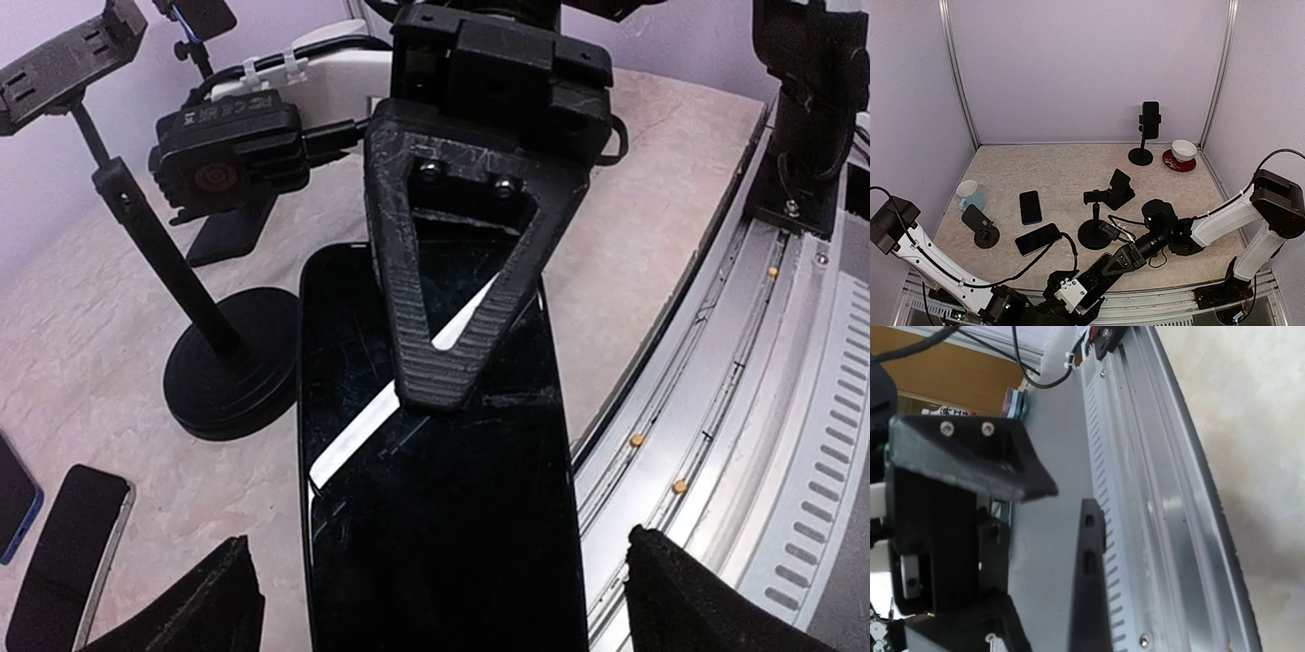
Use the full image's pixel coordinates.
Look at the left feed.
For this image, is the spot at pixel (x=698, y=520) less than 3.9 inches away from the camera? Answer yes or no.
no
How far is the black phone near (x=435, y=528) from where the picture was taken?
about 4.2 inches
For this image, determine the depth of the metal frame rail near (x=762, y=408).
about 7.7 inches
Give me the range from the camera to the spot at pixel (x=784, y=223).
about 10.4 inches
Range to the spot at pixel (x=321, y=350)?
about 4.9 inches
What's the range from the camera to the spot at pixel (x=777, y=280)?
about 9.6 inches
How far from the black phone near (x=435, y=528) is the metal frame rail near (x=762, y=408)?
about 7.1 inches
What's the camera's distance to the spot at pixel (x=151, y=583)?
about 7.8 inches
